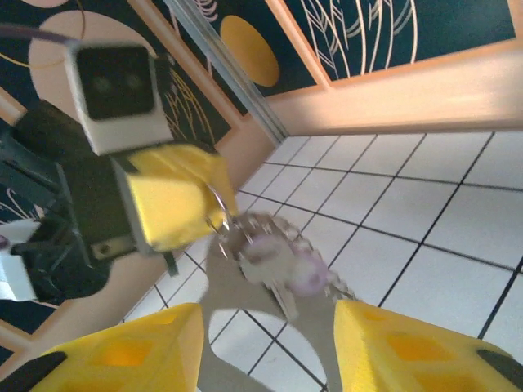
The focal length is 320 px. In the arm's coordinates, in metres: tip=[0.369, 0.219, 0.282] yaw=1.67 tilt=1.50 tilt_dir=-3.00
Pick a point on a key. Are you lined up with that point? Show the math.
Key: at (267, 260)
Going straight down, the gripper lands: below the image
Gap right in the image ≈ -0.011 m
Gap up in the image ≈ 0.047 m
Image right, in the arm's axes = (cos(yaw), sin(yaw)) = (cos(1.67), sin(1.67)) = (-0.099, 0.995)
Image up, in the arm's axes = (-sin(yaw), cos(yaw)) = (-0.995, -0.099)
Move = gap right × image right + gap up × image up = -0.011 × (-0.099, 0.995) + 0.047 × (-0.995, -0.099) = (-0.046, -0.016) m
Goal = tip + move = (0.369, 0.219) + (-0.046, -0.016) = (0.323, 0.203) m
Length of the move = √((-0.046)² + (-0.016)²) = 0.049 m
Lined up (within 0.02 m)? 0.049 ≥ 0.02, so no
